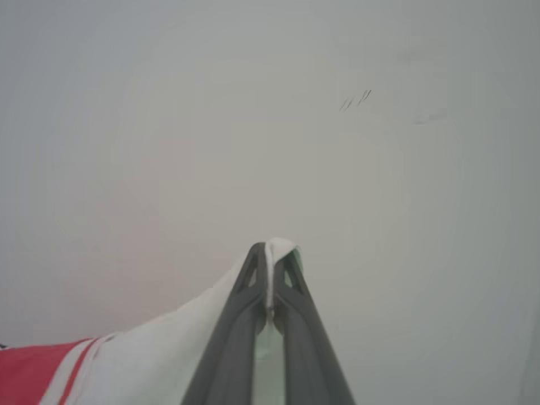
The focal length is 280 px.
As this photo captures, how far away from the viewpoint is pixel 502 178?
0.328m

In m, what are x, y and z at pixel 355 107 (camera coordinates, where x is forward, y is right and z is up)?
(0.354, 0.109, 0.121)

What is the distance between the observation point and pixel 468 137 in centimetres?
33.3

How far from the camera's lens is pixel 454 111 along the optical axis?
0.334m

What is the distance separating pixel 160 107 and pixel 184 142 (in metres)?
0.064

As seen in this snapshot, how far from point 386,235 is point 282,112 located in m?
0.212

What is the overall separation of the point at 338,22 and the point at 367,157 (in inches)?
7.04

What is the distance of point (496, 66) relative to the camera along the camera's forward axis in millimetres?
326

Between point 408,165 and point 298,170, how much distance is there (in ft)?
0.452

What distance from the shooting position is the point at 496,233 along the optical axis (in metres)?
0.332

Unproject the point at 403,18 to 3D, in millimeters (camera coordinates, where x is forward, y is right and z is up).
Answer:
(342, 167, 230)

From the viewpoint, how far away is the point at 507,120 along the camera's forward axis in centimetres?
32.5

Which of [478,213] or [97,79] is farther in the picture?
[97,79]

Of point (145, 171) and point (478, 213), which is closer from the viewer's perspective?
point (478, 213)

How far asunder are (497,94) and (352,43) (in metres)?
0.184

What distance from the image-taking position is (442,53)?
335 mm

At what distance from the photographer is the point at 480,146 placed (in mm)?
331

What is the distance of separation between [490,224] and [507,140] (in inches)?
4.03

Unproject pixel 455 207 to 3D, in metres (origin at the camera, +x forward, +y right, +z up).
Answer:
(0.339, 0.226, -0.007)

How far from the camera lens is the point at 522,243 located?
12.90 inches
